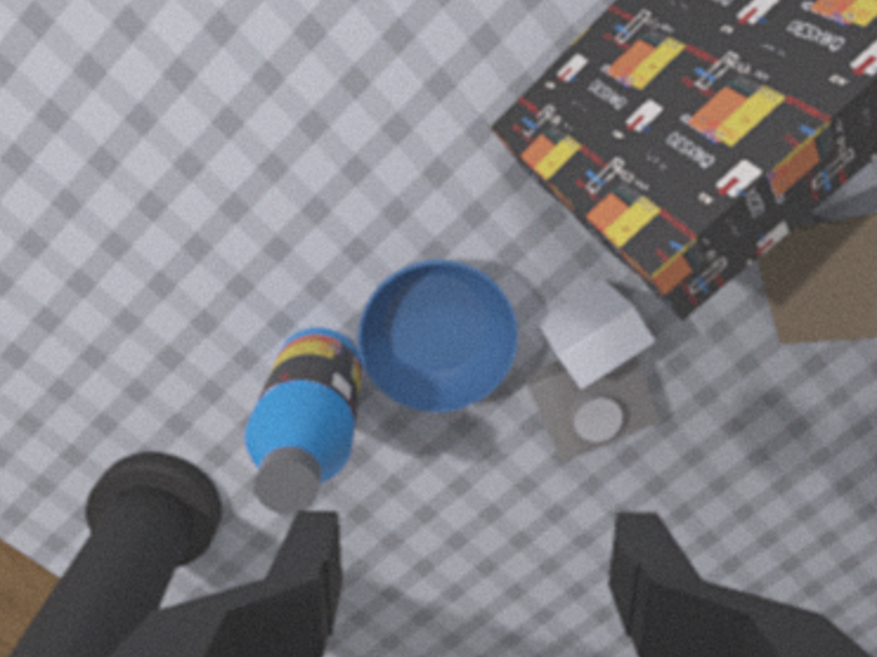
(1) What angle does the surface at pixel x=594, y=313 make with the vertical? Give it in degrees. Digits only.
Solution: 0
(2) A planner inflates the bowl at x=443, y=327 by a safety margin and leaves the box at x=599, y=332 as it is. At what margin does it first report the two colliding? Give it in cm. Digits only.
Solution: 2.0
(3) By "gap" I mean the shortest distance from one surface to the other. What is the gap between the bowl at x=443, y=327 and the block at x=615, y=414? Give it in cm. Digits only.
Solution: 2.6
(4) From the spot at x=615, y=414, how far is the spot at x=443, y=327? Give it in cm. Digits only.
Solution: 12.8
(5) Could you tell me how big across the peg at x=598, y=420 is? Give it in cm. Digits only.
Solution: 3.2
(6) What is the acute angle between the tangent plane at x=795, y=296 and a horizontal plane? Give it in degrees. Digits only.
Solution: 43
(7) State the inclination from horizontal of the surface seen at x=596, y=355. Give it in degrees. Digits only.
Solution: 0
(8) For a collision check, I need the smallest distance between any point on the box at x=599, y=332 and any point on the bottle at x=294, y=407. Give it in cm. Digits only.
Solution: 12.1
